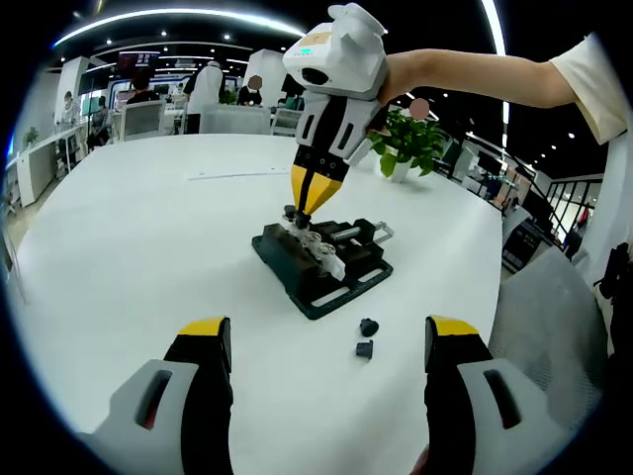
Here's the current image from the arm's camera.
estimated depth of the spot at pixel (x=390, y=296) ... 24.7 cm
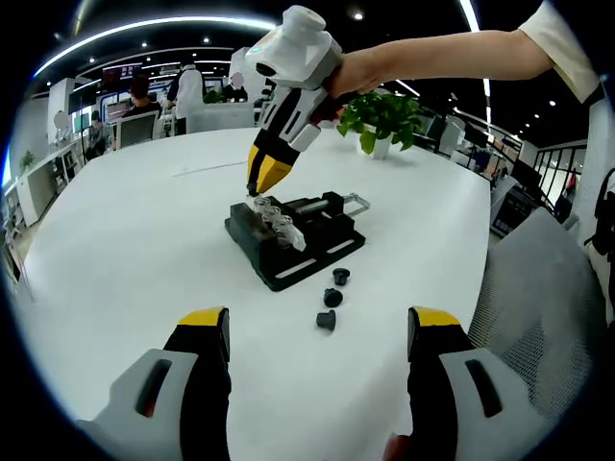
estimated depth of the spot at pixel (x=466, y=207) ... 51.5 cm
